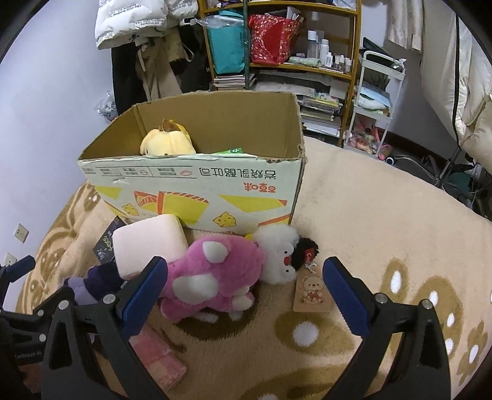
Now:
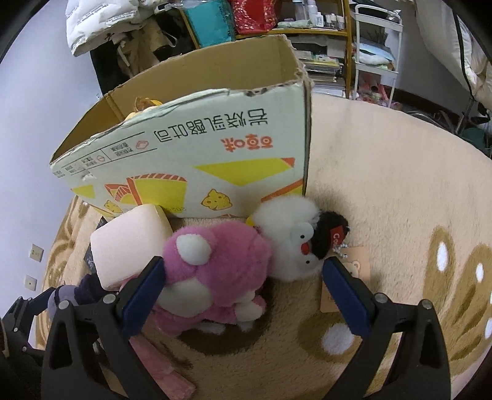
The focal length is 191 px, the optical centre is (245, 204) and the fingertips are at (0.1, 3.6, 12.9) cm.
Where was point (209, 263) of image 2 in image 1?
[224, 262]
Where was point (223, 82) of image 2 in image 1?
[239, 122]
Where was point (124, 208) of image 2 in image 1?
[142, 212]
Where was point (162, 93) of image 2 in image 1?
[183, 119]
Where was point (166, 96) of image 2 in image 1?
[188, 123]
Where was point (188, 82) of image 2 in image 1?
[208, 115]
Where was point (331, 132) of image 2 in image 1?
[318, 175]
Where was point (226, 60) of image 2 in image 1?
[244, 105]
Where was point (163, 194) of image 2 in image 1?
[185, 208]
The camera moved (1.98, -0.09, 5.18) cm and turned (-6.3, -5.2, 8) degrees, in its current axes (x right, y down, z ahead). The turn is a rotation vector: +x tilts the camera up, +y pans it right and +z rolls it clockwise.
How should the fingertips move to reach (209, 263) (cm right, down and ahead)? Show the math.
Same point in image 1: (224, 262)
Lens distortion: small
With the camera's turn undone = (224, 262) rotated by (6.3, 5.2, -8) degrees = (248, 241)
Parallax in x = 248 - 209 = 39 px
Pixels from centre = 248 - 245 = 3 px
Depth = (focal length * move right - pixels from centre * move ahead) / parallax = (191 * 1.98 - 3 * 5.18) / 39 = (378.18 - 15.54) / 39 = 362.64 / 39 = 9.3 cm
Right of the camera = (x - centre x) * depth / focal length = (209 - 245) * 9.3 / 191 = -1.8 cm
Down from the camera = (y - centre y) * depth / focal length = (263 - 204) * 9.3 / 191 = 2.9 cm
Offset = (right, down, depth) - fingertips = (-1.8, 2.9, 9.3) - (0.1, 3.6, 12.9) = (-1.9, -0.7, -3.6) cm
Between the fingers? maybe
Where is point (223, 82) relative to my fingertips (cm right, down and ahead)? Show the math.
Same point in image 1: (239, 122)
Lens distortion: too large to triangulate
Estimated depth: about 18.2 cm
Right of the camera: about -2.5 cm
Down from the camera: about -13.8 cm
Offset = (right, down, depth) - fingertips = (-2.5, -13.8, 18.2) - (0.1, 3.6, 12.9) = (-2.6, -17.4, 5.3) cm
Between the fingers? no
